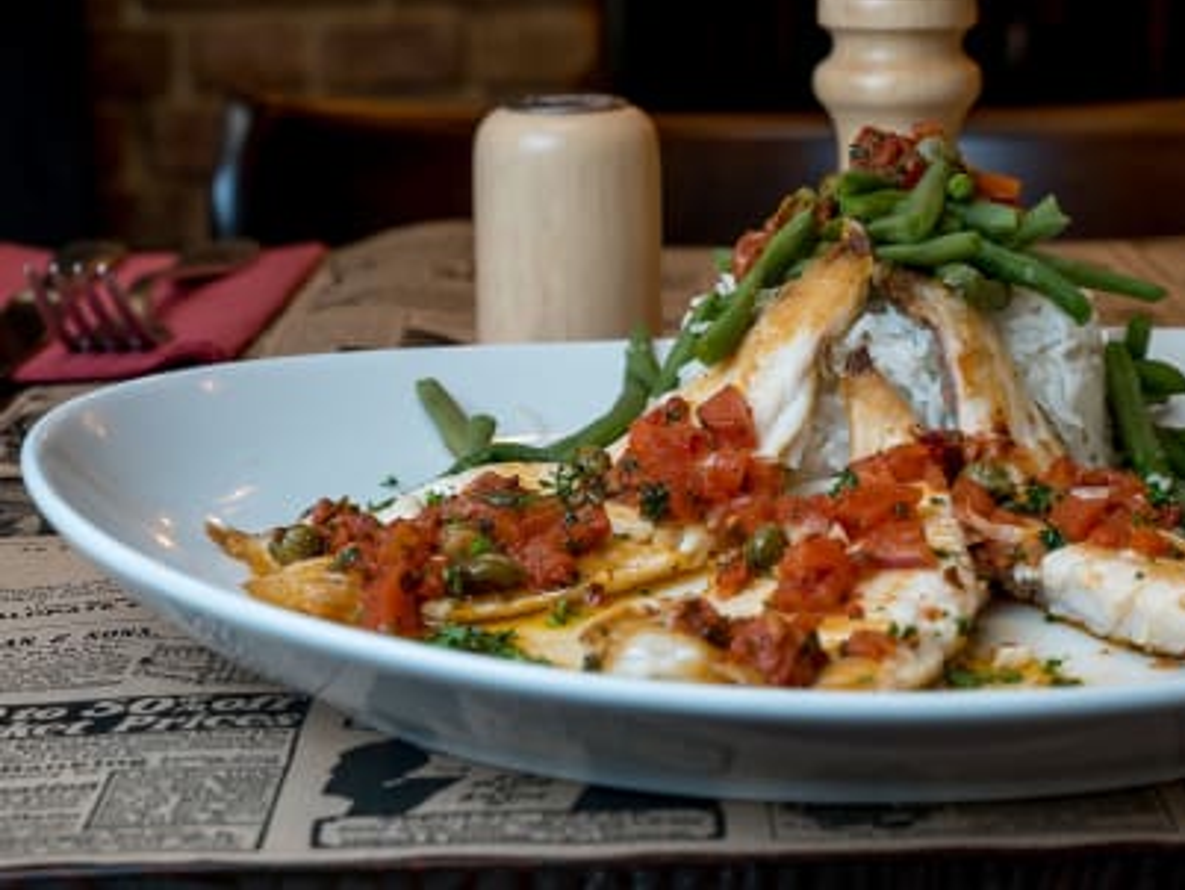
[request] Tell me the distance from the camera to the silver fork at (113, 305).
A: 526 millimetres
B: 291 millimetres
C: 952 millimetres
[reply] C
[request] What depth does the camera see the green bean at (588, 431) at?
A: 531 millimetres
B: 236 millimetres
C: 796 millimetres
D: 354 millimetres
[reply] C
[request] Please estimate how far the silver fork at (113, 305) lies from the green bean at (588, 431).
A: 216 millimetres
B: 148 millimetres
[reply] A
